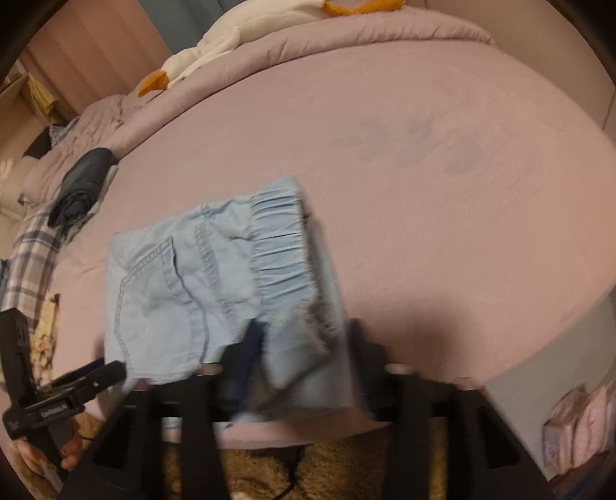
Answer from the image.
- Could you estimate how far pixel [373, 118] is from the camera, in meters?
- 0.235 m
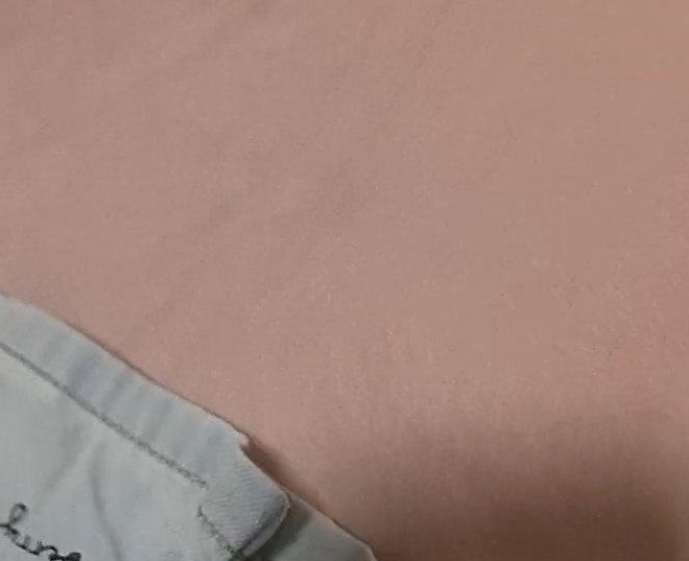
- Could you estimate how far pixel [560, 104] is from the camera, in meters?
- 0.162 m
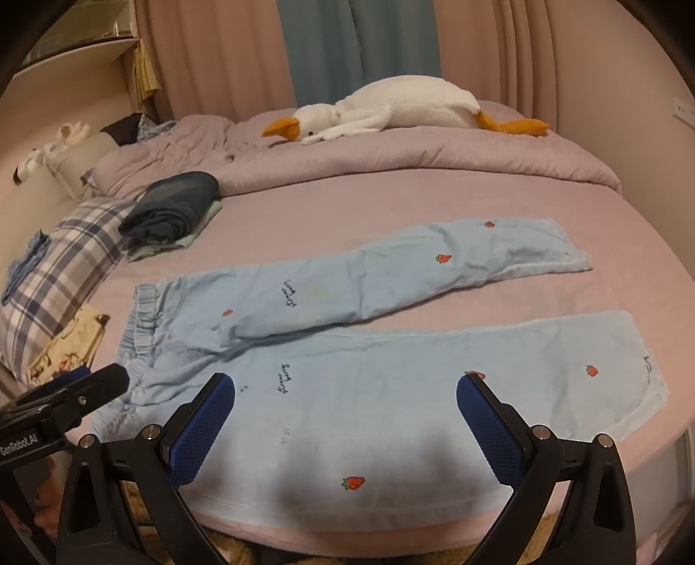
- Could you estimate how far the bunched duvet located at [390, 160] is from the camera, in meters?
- 0.577 m
